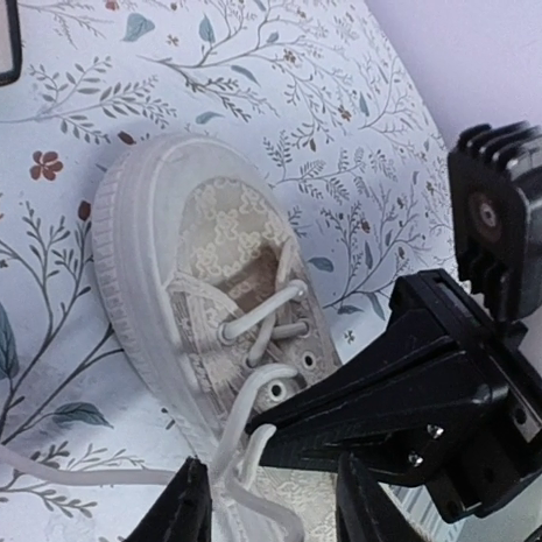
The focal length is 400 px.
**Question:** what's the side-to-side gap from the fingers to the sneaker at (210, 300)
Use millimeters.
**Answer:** Left 24mm

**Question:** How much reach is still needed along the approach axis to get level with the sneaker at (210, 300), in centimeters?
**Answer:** 6.6cm

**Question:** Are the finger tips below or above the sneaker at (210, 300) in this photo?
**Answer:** Below

